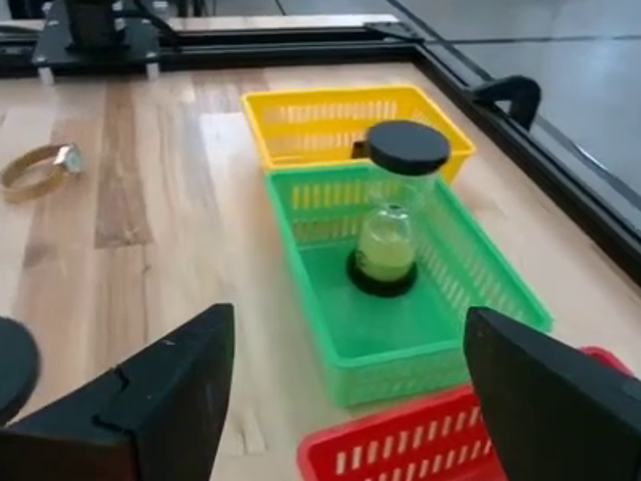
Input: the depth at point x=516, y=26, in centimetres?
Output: about 354.2 cm
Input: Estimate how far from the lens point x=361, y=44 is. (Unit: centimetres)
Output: about 63.4 cm
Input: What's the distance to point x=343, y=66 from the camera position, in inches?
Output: about 24.4 in
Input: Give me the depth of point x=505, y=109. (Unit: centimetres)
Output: about 54.8 cm
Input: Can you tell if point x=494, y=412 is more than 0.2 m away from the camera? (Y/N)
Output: N
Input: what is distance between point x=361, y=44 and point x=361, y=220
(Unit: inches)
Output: about 13.9 in
